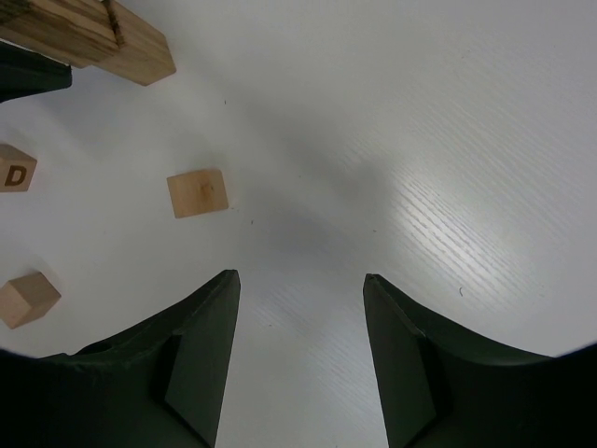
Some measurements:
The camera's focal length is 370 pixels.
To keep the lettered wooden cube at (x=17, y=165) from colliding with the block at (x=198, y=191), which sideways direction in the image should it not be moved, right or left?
Right
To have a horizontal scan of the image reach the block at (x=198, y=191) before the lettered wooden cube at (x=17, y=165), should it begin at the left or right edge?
Right
